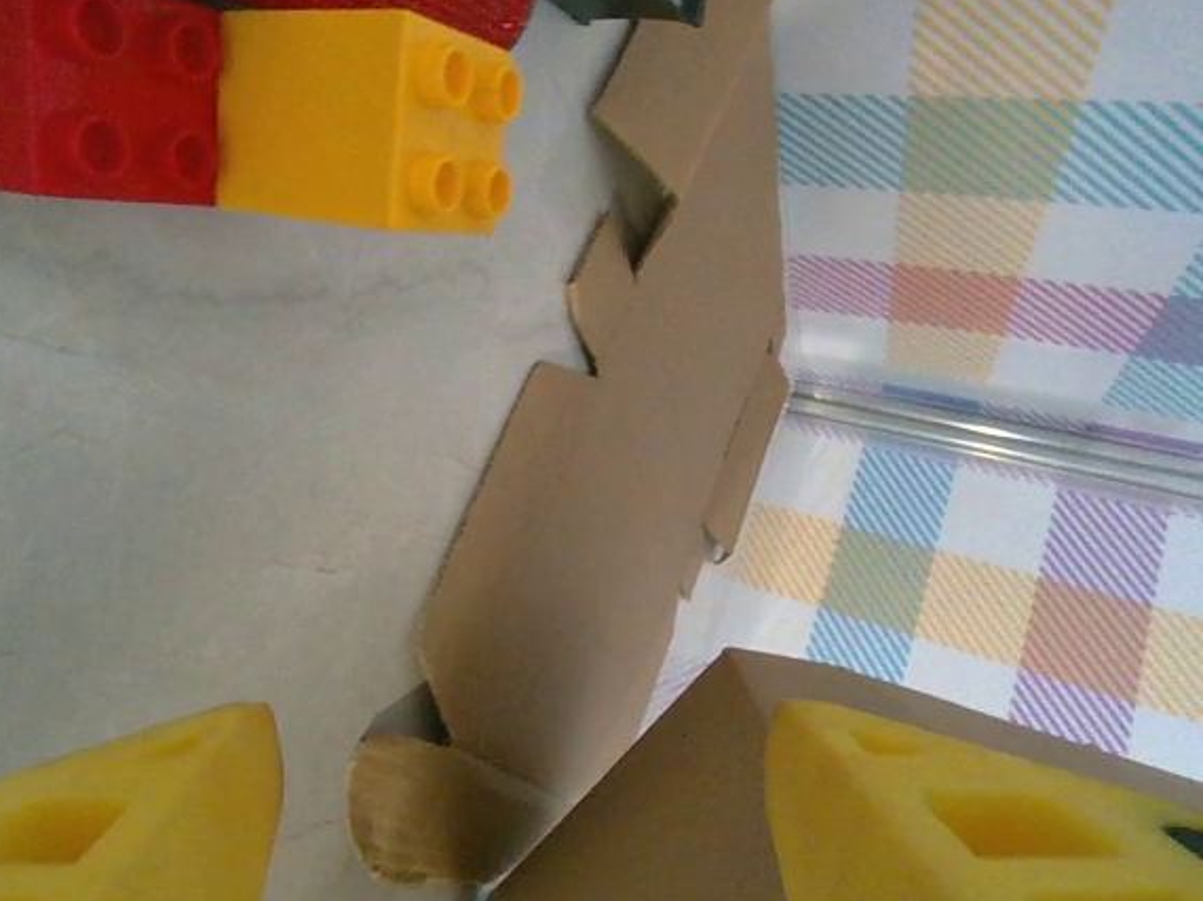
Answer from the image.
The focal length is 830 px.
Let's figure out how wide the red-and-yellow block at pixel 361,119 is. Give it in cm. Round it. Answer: roughly 3 centimeters
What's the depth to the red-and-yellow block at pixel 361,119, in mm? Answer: That's 125 millimeters.
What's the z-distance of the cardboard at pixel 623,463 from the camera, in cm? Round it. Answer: Estimated at 42 centimeters.
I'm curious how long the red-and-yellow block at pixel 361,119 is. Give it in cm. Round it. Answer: Looks like 5 centimeters.
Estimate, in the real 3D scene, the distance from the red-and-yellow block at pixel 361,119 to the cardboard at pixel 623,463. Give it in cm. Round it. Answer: Roughly 31 centimeters.
